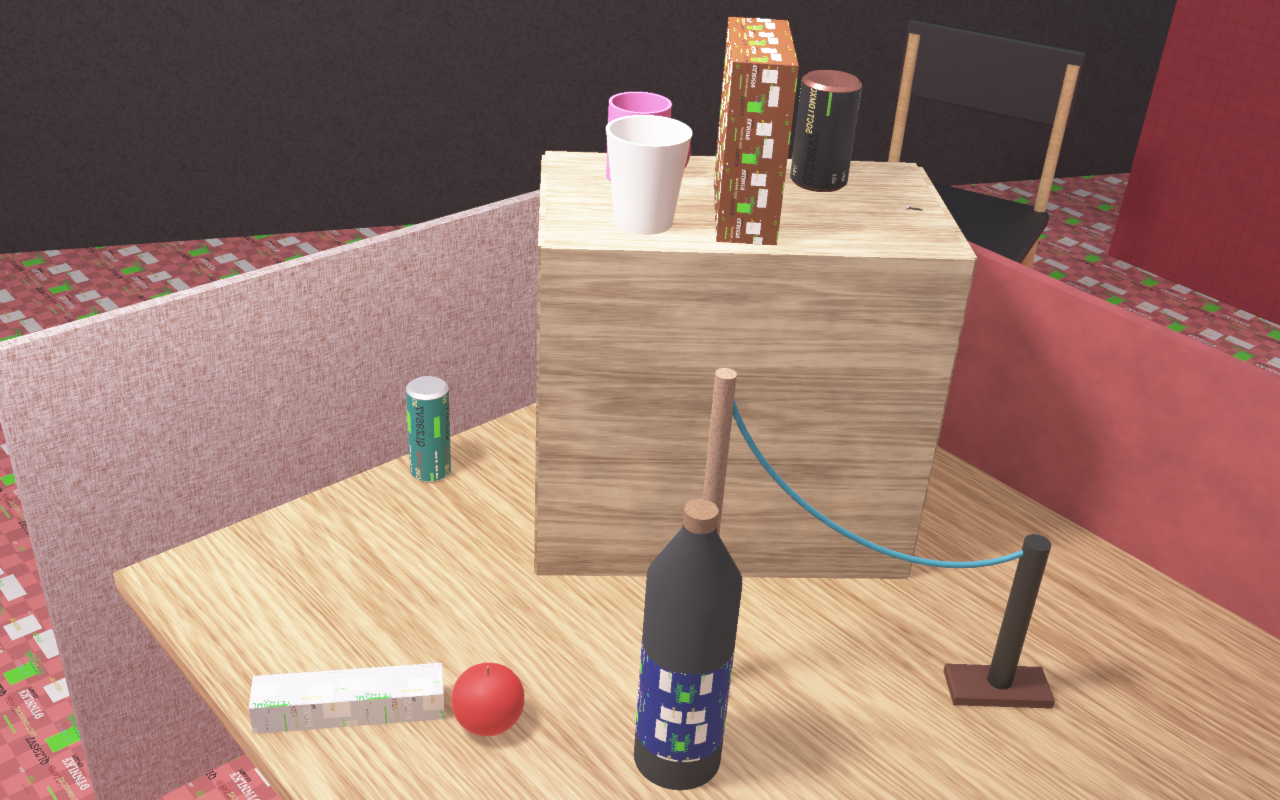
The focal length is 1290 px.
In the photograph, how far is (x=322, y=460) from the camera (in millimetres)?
2008

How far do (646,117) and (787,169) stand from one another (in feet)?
0.776

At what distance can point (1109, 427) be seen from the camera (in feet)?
5.199

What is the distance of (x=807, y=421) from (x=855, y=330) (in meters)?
0.122

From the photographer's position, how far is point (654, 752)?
4.099 feet

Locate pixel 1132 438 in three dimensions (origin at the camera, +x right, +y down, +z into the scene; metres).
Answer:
(0.596, 0.047, 1.565)

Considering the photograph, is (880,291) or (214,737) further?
(214,737)

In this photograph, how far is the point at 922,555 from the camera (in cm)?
159.8

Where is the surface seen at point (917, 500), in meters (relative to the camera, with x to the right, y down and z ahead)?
(0.321, 0.116, 1.495)

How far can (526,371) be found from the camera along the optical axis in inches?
87.66

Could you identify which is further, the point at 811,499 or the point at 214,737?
the point at 214,737

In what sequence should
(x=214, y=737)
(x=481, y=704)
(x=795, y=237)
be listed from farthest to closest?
(x=214, y=737) > (x=795, y=237) > (x=481, y=704)

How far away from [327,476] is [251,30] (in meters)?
1.965

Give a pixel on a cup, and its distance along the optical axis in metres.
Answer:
[646, 171], 1.292 metres

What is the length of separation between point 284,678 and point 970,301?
0.966 meters

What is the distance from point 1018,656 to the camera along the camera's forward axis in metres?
1.365

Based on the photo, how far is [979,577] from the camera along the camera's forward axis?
1.568 meters

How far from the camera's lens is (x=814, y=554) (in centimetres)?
153.1
